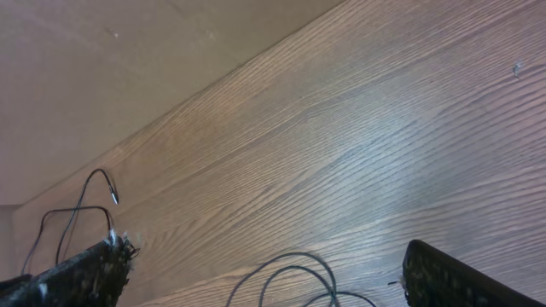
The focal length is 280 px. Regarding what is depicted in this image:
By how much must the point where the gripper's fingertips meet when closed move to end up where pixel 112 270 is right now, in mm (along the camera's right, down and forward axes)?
(-47, 0, -13)

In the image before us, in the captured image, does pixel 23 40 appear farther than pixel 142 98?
No

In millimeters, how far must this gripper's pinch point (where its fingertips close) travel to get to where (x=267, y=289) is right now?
452

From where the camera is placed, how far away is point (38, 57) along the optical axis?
16.00 inches

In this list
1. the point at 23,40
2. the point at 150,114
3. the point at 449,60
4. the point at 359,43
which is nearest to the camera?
the point at 23,40

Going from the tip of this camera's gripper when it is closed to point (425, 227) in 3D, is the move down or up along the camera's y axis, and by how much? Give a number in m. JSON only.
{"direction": "down", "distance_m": 0.077}

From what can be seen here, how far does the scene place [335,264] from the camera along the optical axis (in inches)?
17.86

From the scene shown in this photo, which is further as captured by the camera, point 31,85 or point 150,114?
point 150,114

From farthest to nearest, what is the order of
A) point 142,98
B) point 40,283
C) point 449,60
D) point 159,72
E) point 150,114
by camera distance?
point 150,114
point 142,98
point 159,72
point 449,60
point 40,283

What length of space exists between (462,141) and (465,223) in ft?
0.387

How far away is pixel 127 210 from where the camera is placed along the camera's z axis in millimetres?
661

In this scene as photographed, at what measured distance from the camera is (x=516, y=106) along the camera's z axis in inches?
15.14

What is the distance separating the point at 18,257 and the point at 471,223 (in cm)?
114.0

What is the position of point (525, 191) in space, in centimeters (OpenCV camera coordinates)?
(34.2, 5.3, 36.8)

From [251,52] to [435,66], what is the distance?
33.1 centimetres

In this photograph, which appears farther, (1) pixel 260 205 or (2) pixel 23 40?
(1) pixel 260 205

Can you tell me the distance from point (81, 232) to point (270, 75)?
63.4 cm

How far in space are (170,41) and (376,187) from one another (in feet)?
1.374

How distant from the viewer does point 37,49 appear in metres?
0.395

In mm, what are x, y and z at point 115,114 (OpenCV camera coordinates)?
(-333, -81, 591)

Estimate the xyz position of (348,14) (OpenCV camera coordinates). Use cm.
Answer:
(14.2, -25.3, 50.4)

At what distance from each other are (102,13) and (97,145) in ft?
1.304

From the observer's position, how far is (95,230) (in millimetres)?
696

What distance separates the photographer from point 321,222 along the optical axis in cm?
47.2

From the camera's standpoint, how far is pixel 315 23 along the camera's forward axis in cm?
52.8

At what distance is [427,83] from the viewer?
0.435 m

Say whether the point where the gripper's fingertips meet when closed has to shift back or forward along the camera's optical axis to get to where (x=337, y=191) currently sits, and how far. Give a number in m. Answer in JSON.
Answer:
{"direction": "forward", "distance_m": 0.374}
